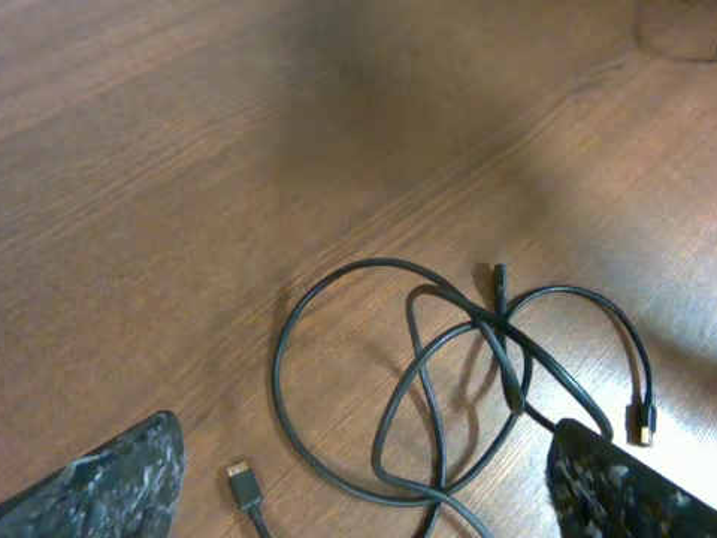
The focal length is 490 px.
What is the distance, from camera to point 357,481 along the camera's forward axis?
0.318m

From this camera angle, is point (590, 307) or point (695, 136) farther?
point (695, 136)

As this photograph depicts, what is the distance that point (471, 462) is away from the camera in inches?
13.14

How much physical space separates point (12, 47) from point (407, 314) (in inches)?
16.15

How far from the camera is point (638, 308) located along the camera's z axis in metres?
0.408

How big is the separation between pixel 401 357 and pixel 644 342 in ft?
0.691

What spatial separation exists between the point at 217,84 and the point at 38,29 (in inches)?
6.49

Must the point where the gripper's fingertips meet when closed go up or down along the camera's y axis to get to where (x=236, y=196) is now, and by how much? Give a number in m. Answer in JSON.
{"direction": "up", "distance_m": 0.093}

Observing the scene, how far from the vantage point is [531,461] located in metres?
0.340

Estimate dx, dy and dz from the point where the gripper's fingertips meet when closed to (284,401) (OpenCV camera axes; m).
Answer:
(-0.053, 0.057, 0.239)

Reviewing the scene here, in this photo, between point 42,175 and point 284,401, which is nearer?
point 284,401

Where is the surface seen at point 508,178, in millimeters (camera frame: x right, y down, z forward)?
(140, -84, 446)

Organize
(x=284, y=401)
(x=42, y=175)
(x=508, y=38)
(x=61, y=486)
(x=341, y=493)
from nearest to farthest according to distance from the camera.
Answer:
1. (x=61, y=486)
2. (x=341, y=493)
3. (x=284, y=401)
4. (x=42, y=175)
5. (x=508, y=38)

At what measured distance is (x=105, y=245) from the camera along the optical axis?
364 mm

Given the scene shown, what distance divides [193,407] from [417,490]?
158 millimetres

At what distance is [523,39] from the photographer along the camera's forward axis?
53.6 centimetres

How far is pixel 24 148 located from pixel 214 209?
0.511ft

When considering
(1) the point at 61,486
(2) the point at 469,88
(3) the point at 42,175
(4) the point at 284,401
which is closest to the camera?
(1) the point at 61,486

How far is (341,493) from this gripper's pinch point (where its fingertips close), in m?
0.246

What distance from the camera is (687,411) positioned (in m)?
0.374

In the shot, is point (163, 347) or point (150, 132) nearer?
point (163, 347)

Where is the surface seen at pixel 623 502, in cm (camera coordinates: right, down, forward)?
(3.9, 3.5, 6.9)

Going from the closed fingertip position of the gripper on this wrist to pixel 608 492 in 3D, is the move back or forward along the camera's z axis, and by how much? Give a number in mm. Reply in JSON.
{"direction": "back", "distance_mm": 22}

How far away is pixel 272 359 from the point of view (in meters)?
0.342

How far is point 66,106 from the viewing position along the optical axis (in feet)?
1.346

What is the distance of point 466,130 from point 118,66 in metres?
0.322

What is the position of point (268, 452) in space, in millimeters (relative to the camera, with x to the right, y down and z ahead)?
(-59, 120, 318)
